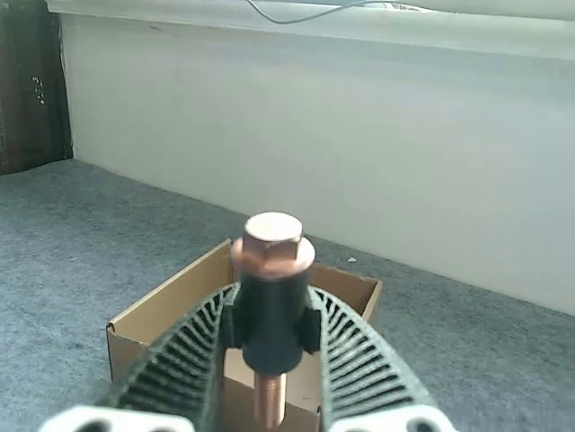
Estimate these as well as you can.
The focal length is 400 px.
est. distance the copper bolt at (272,240) to the pale wall at (360,118)	37 centimetres
the surface at (430,346) range from camera	35 centimetres
depth to the copper bolt at (272,240)	10 centimetres
